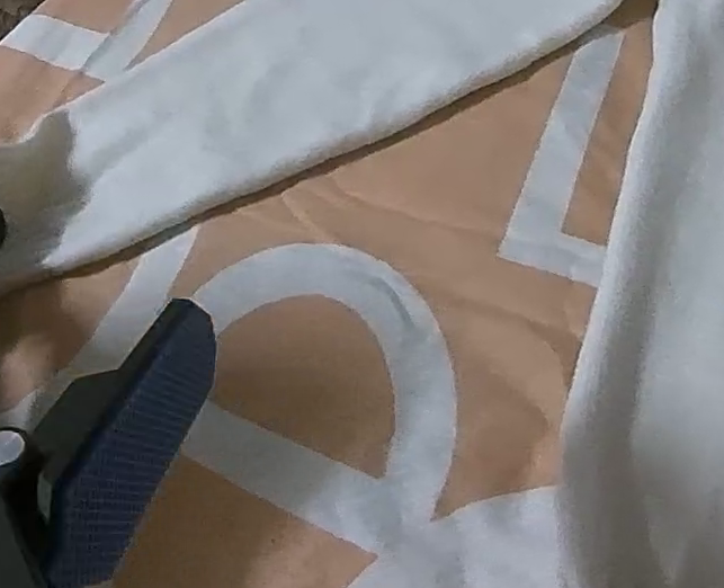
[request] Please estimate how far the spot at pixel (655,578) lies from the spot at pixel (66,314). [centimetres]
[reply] 20.5 centimetres
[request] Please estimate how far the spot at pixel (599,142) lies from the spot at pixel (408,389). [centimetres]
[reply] 10.1 centimetres
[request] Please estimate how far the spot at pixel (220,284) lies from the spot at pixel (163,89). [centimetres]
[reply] 10.9 centimetres
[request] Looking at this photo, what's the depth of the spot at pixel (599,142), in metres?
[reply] 0.213 metres
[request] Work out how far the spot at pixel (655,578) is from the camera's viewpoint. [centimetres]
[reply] 14.2 centimetres
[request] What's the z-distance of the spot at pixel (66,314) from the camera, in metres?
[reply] 0.240 metres
